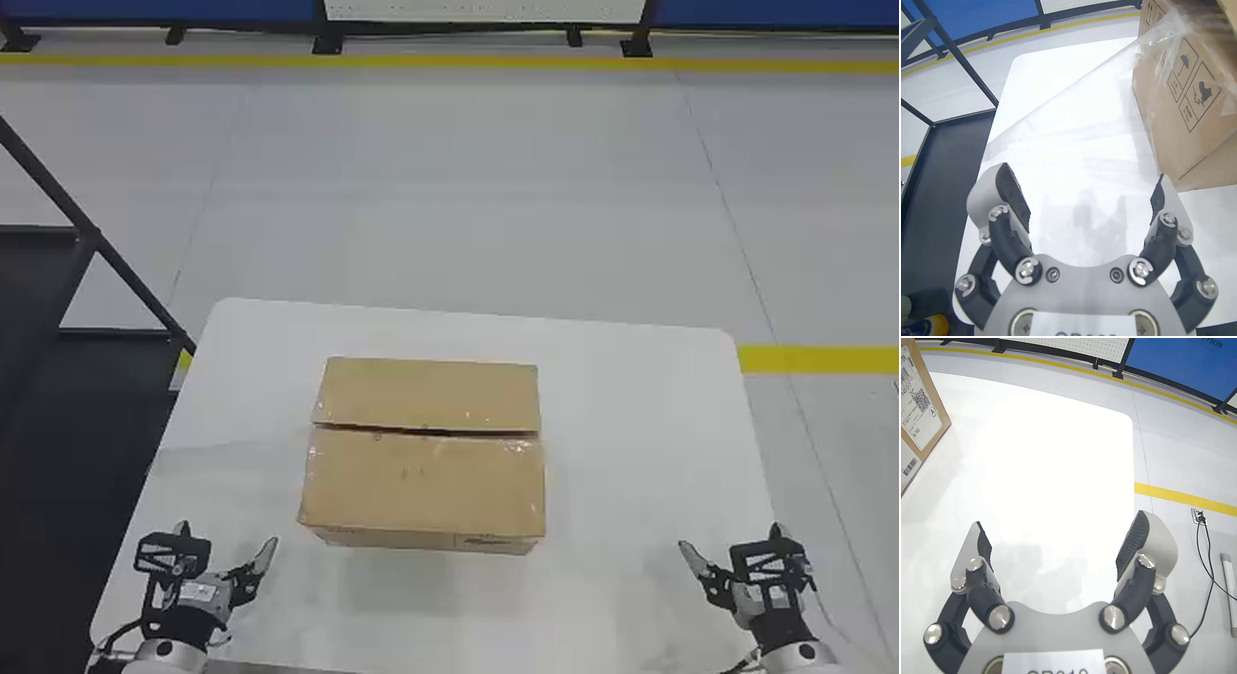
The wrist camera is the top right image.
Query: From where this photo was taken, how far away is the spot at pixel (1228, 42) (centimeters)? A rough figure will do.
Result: 9 cm.
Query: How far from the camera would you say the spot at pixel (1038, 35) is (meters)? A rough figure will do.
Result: 1.76 m.
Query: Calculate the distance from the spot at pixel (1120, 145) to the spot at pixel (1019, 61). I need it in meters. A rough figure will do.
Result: 0.39 m.
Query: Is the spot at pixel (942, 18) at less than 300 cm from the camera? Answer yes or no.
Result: Yes.
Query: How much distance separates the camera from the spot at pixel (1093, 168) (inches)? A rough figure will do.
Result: 10 in.
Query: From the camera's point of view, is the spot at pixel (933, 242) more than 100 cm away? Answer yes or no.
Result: No.
